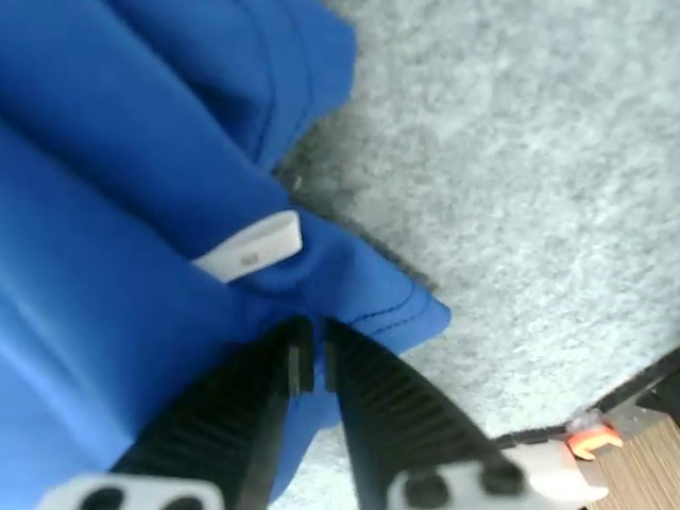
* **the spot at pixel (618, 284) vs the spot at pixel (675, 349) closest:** the spot at pixel (618, 284)
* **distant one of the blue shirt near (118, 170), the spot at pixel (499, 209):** the spot at pixel (499, 209)
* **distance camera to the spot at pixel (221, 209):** 91 mm
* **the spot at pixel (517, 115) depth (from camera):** 97 mm
